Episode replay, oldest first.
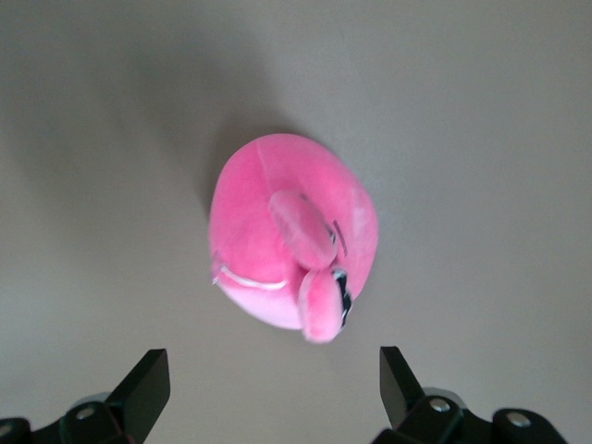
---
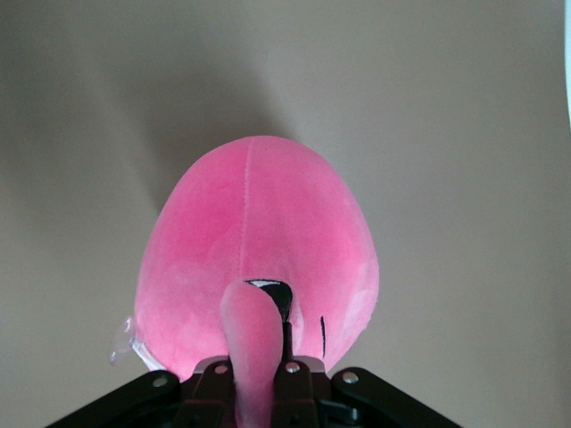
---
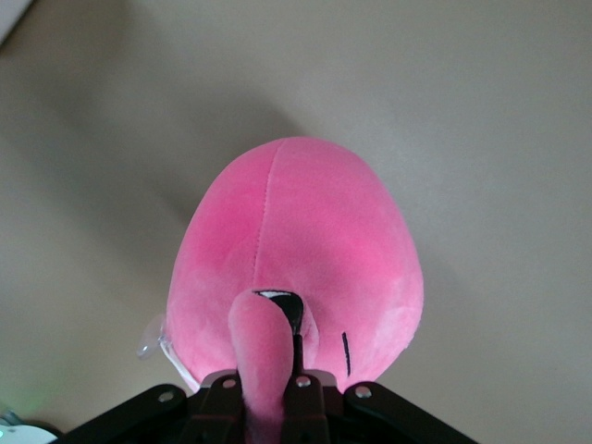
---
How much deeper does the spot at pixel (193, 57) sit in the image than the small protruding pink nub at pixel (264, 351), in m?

about 0.297 m

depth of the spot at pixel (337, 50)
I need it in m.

about 0.403 m

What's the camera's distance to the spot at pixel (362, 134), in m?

about 0.420 m

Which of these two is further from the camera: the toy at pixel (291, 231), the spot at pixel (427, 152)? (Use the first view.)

the spot at pixel (427, 152)

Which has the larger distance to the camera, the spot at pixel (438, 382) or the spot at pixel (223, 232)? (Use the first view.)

the spot at pixel (438, 382)

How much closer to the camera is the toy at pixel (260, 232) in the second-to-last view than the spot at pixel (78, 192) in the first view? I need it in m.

0.220 m

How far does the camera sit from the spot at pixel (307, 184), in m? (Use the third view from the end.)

about 0.282 m

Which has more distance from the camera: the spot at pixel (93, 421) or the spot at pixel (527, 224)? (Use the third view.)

the spot at pixel (527, 224)

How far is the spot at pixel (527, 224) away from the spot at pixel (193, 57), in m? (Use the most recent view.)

about 0.444 m

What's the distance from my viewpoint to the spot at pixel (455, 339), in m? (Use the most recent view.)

about 0.463 m

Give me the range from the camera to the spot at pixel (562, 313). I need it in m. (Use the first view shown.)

about 0.441 m

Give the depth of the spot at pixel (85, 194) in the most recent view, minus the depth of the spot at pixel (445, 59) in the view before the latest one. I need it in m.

0.110 m

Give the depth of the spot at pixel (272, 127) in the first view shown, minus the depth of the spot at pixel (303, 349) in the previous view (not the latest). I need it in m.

0.212 m

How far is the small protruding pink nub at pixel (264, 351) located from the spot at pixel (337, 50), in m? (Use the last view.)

about 0.372 m

